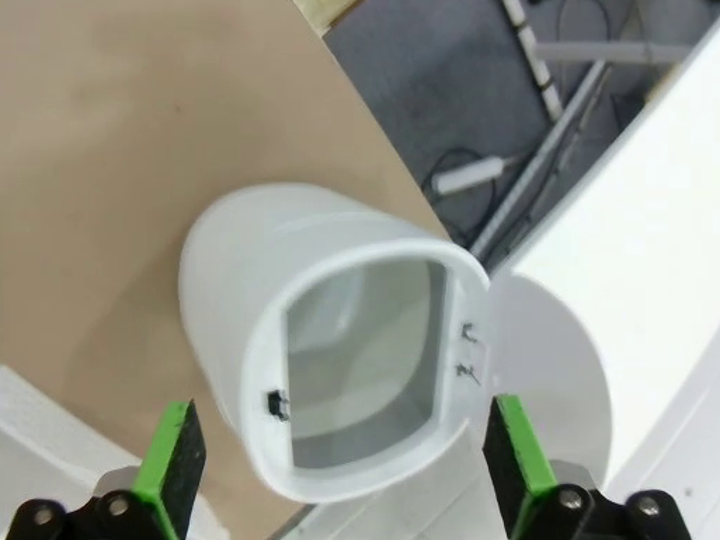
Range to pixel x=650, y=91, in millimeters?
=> Roughly 1892 millimeters.
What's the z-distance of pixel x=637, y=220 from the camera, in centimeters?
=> Roughly 55.5 centimeters.
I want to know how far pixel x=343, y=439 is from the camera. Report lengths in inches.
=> Roughly 11.0 inches.
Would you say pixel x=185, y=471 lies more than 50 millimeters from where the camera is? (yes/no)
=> Yes.
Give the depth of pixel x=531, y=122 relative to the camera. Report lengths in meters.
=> Roughly 1.602 meters.
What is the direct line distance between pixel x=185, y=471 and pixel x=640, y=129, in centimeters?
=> Roughly 57.8 centimeters.
